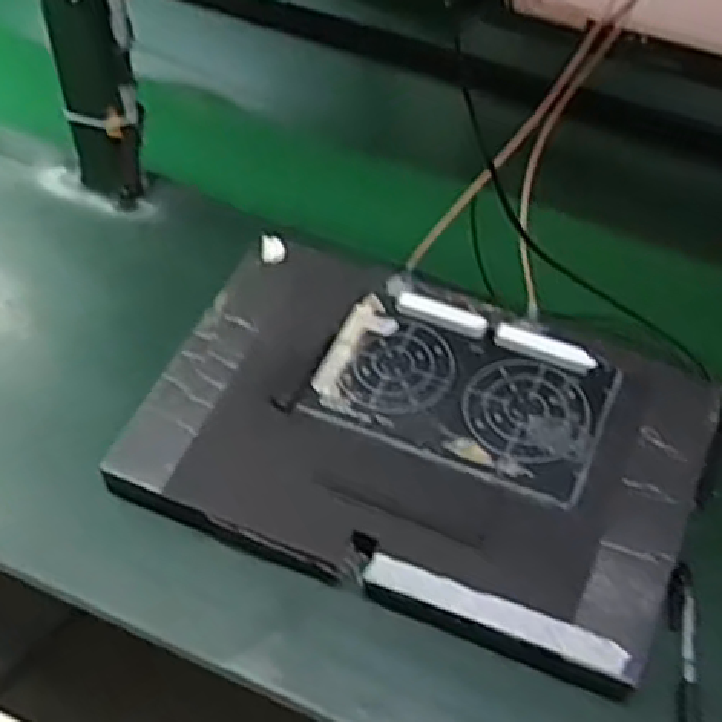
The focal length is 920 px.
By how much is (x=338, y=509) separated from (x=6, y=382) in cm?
30.3

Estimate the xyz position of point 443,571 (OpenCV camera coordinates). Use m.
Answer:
(0.054, 0.137, 0.589)

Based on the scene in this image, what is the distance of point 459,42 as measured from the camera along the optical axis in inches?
43.76

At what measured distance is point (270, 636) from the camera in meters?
0.583

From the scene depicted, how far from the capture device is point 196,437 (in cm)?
65.3

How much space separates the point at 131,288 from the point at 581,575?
43.8 cm

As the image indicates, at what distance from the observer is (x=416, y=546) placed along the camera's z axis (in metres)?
0.600

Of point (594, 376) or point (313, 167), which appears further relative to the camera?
point (313, 167)

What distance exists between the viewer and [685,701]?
0.556 metres

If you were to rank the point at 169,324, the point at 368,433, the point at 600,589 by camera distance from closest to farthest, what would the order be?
the point at 600,589 → the point at 368,433 → the point at 169,324

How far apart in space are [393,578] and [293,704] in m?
0.103

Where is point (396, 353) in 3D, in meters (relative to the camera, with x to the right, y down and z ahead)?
(0.027, -0.005, 0.704)

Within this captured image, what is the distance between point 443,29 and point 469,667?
79.8 centimetres

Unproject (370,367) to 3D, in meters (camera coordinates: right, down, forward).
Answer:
(0.007, 0.006, 0.694)

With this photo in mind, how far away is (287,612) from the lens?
1.936ft

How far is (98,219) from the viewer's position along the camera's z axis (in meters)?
0.831

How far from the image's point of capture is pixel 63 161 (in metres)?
0.864

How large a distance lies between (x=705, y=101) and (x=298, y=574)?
62.2cm

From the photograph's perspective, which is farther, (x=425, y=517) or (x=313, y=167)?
(x=313, y=167)

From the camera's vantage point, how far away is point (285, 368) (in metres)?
0.693

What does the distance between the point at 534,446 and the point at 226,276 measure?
29.2 centimetres

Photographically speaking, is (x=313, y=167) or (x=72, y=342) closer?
(x=72, y=342)

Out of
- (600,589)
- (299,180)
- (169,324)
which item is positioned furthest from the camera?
(299,180)
